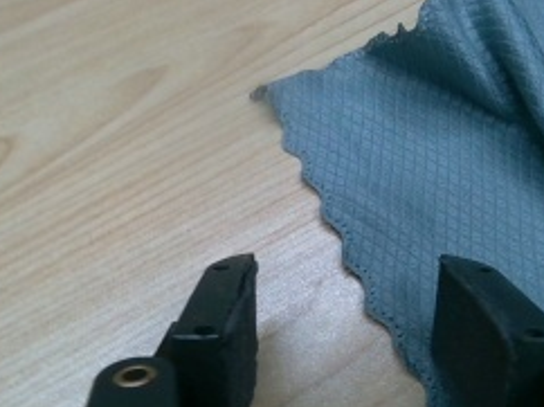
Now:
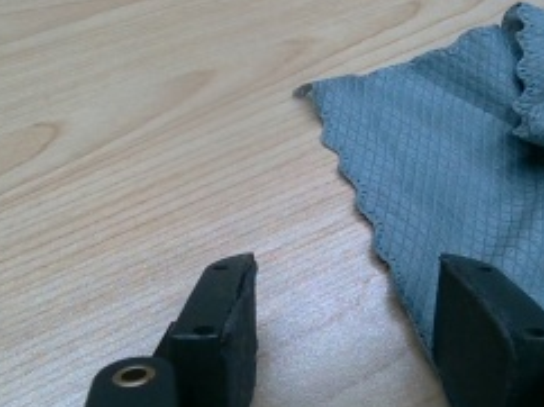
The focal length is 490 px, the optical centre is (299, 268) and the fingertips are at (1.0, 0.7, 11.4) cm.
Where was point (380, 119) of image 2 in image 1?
[342, 115]
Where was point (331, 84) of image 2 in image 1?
[288, 83]
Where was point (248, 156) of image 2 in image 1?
[200, 159]
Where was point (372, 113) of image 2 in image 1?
[332, 110]
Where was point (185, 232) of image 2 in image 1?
[139, 245]
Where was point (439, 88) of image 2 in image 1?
[401, 73]
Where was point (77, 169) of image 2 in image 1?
[32, 185]
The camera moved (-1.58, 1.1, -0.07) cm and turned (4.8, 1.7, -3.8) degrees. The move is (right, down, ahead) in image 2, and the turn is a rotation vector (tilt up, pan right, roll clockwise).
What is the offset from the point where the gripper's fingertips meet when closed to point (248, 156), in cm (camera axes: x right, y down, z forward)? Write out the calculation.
Same point in image 1: (200, 159)
Lens distortion: small
Corrected for the turn = (200, 159) rotated by (-4.8, -1.7, 3.8) degrees = (192, 194)
Shift in x = 192 - 248 = -56 px
Pixels from centre = 192 - 299 = -107 px
Depth = (focal length · move right - pixels from centre · move ahead) / shift = (490 · (-1.58) - (-107) · (-0.07)) / (-56) = (-774.2 - 7.49) / (-56) = -781.69 / (-56) = 14.0 cm
Right of the camera = (x - centre x) · depth / focal length = (248 - 299) · 14.0 / 490 = -1.5 cm
Down from the camera = (y - centre y) · depth / focal length = (156 - 268) · 14.0 / 490 = -3.2 cm
Offset = (right, down, depth) - fingertips = (-1.5, -3.2, 14.0) - (1.0, 0.7, 11.4) = (-2.5, -3.9, 2.6) cm
Would the fingertips close on that exact spot? no
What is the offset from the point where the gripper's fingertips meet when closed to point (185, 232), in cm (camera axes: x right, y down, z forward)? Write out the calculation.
Same point in image 1: (139, 245)
Lens distortion: small
Corrected for the turn = (139, 245) rotated by (-4.8, -1.7, 3.8) degrees = (124, 275)
Shift in x = 124 - 185 = -61 px
Pixels from centre = 124 - 299 = -175 px
Depth = (focal length · move right - pixels from centre · move ahead) / shift = (490 · (-1.58) - (-175) · (-0.07)) / (-61) = (-774.2 - 12.25) / (-61) = -786.45 / (-61) = 12.9 cm
Right of the camera = (x - centre x) · depth / focal length = (185 - 299) · 12.9 / 490 = -3.0 cm
Down from the camera = (y - centre y) · depth / focal length = (232 - 268) · 12.9 / 490 = -0.9 cm
Offset = (right, down, depth) - fingertips = (-3.0, -0.9, 12.9) - (1.0, 0.7, 11.4) = (-4.0, -1.6, 1.5) cm
Would the fingertips close on that exact spot? no
